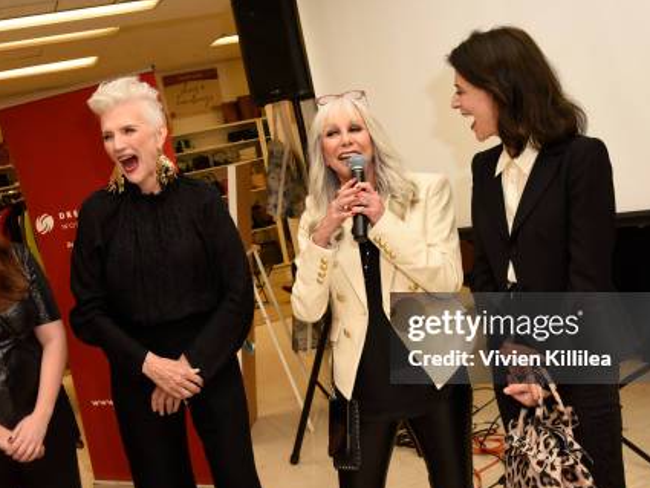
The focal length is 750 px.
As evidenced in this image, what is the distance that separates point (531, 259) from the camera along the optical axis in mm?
1784

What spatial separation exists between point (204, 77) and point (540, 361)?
33.6 ft

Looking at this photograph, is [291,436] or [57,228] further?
[291,436]

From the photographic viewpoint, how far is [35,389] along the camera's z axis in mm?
2297

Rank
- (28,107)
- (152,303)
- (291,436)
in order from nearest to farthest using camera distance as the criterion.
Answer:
1. (152,303)
2. (28,107)
3. (291,436)

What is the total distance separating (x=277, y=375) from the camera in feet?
19.0

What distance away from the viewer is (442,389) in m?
2.00

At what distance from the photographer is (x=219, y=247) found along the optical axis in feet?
7.42

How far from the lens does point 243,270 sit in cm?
228

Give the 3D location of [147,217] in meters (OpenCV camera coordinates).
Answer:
(-0.53, -0.08, 2.23)

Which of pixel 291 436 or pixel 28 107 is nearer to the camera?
pixel 28 107

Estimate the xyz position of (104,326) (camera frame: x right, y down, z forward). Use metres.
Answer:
(-0.65, 0.24, 2.20)

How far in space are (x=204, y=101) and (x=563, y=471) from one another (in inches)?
405

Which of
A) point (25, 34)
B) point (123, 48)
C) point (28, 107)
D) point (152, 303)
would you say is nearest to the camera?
point (152, 303)

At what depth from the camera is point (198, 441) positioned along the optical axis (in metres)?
3.56

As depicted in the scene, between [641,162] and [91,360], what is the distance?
2.73m

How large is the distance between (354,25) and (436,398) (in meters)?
2.50

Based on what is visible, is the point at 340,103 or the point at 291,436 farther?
the point at 291,436

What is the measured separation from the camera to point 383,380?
1966 millimetres

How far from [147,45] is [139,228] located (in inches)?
261

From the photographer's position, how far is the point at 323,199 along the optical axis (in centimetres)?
207

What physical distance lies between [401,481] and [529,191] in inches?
82.4

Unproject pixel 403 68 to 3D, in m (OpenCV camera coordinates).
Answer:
(0.40, -0.90, 3.82)
